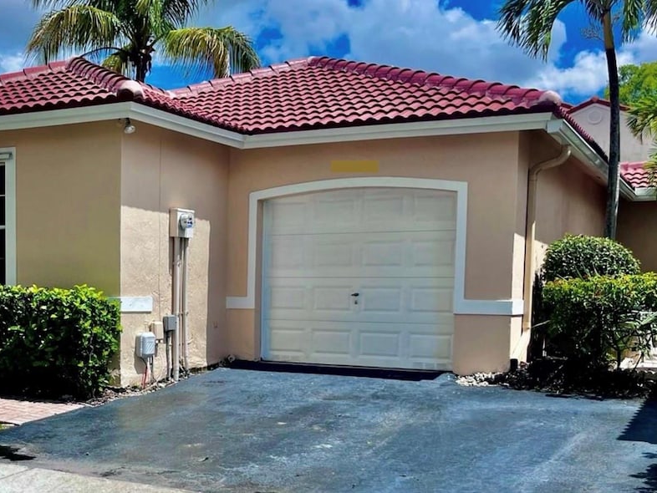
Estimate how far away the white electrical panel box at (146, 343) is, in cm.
885.9
